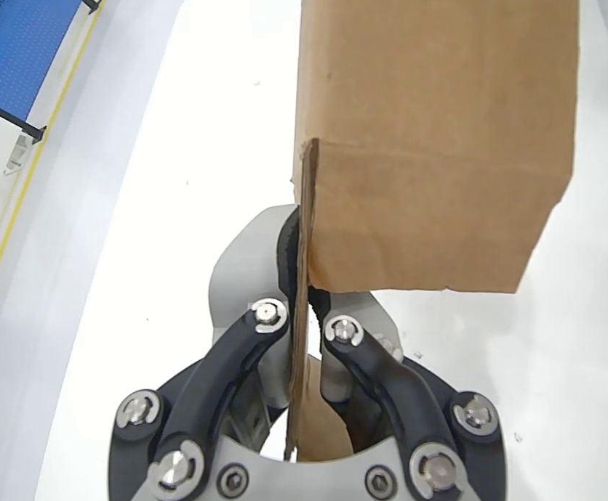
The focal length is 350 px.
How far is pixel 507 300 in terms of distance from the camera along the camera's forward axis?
0.24 metres

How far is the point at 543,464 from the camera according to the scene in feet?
0.67

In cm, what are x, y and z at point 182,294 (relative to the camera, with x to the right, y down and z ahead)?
(-13.5, 4.9, 38.8)

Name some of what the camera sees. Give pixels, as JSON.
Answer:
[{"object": "carton", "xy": [435, 64]}]

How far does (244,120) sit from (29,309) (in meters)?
1.92

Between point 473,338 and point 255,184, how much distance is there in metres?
0.27

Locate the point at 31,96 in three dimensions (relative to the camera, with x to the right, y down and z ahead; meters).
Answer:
(-1.956, -1.100, 2.356)

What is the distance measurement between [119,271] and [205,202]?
15.3 cm

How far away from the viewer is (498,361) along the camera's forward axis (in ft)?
0.76

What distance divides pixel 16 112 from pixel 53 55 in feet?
1.91

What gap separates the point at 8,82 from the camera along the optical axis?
2233mm

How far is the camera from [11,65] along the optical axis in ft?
7.37

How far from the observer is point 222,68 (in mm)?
497

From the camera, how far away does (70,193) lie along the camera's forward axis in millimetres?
1913

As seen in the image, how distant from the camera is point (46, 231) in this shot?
6.245 feet

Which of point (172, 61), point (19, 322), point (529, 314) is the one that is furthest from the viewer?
point (19, 322)

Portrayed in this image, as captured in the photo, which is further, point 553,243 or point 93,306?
point 93,306

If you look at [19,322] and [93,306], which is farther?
[19,322]
